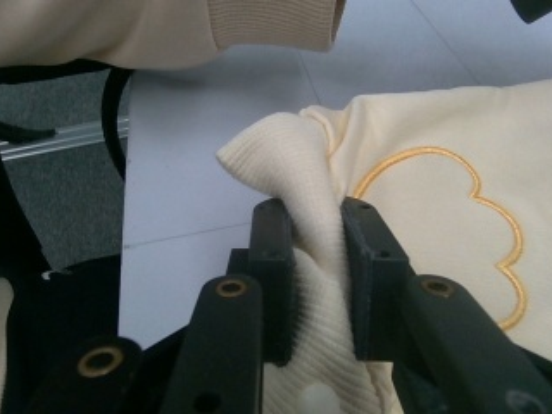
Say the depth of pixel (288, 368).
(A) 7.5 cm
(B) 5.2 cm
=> (A)
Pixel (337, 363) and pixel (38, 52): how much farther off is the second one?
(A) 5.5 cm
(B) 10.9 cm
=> (B)
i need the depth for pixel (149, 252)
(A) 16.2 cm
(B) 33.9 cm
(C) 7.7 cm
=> (A)
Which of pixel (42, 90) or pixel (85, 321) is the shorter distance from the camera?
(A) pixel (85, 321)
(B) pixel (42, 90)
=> (A)
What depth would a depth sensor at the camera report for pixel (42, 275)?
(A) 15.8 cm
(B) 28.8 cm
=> (B)
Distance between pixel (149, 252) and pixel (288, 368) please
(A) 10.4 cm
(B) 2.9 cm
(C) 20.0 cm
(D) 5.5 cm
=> (A)
